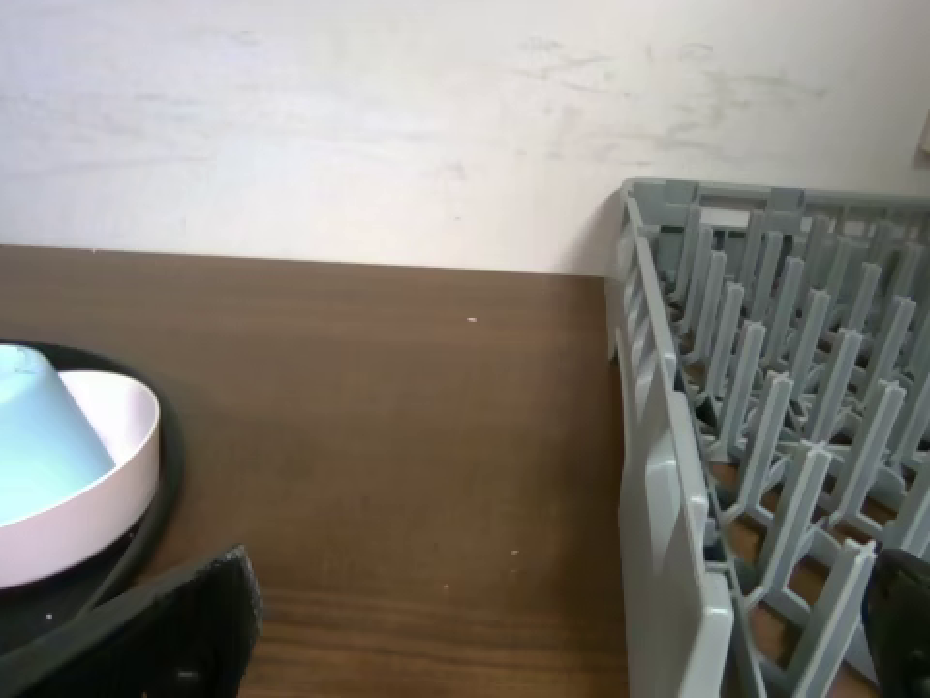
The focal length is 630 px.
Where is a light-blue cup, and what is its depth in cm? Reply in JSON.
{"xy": [22, 452], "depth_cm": 26.5}
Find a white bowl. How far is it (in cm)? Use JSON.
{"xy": [4, 555], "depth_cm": 26.0}
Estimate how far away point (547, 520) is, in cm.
33.7
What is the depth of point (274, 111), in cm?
54.9
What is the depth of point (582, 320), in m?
0.541
